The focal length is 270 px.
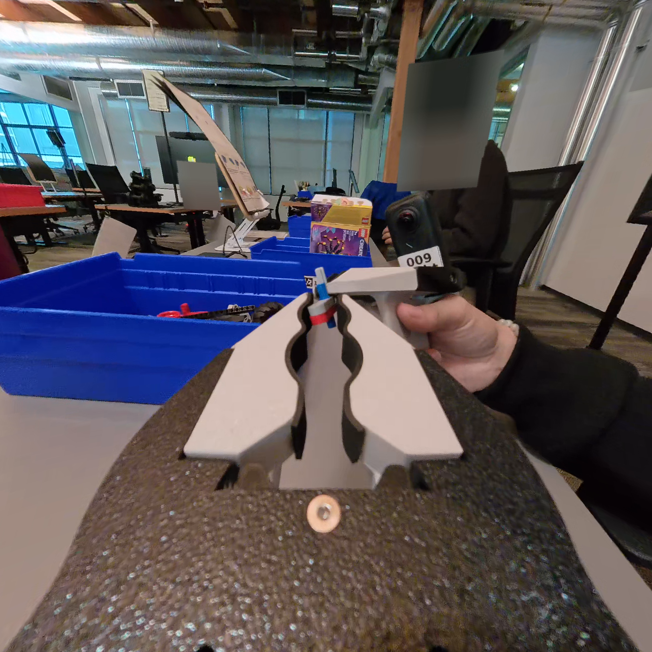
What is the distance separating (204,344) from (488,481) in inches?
8.36

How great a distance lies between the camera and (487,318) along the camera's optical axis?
213 millimetres

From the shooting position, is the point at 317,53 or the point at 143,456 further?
the point at 317,53

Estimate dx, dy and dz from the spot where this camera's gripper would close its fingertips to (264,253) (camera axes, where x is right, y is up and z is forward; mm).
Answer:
(-141, 151, 471)

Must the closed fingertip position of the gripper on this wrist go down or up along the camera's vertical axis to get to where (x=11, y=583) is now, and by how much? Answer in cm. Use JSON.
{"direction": "down", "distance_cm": 15.3}

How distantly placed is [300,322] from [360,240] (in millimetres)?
578

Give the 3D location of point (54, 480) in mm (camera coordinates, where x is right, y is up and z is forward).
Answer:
(-197, -112, 198)

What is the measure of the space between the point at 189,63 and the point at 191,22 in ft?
1.765

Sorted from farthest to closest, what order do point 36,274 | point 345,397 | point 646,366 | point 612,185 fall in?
point 612,185, point 646,366, point 36,274, point 345,397

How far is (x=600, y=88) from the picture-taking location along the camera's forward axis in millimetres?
2570

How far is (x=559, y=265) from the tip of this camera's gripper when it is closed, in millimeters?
3979

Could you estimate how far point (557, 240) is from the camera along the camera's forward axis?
307.8cm

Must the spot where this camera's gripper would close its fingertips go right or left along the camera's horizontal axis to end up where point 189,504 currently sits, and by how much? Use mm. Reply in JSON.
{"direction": "left", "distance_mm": 27}

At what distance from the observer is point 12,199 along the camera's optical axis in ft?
4.706

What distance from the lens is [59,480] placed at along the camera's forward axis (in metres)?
0.198

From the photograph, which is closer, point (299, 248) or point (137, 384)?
point (137, 384)

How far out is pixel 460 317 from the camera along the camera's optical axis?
19.7 centimetres

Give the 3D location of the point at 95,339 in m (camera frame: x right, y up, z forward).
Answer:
(-0.190, -0.011, 0.226)

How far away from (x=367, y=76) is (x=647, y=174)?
4.431m

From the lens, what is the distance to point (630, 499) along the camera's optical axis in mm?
208

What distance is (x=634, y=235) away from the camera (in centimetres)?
231.0

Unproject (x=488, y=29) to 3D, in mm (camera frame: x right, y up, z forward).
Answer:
(1951, 3558, 3277)

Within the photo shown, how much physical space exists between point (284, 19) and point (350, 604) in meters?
6.136

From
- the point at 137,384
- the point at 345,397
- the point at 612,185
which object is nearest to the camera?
the point at 345,397

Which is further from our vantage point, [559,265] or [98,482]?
[559,265]

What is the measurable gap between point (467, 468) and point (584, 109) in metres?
4.131

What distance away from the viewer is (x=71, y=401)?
0.269m
